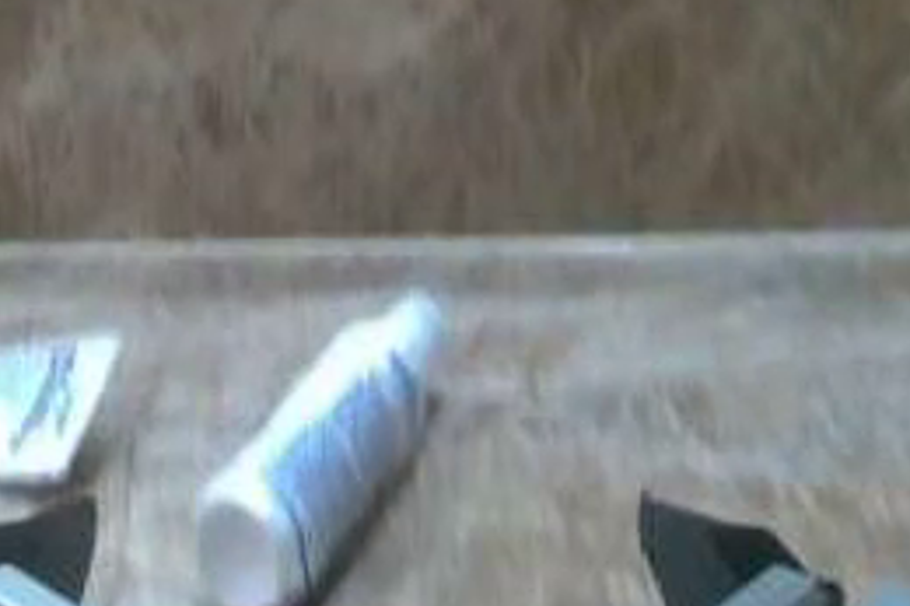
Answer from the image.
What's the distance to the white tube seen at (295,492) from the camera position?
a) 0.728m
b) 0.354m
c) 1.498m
b

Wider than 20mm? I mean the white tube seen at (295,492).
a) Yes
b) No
a

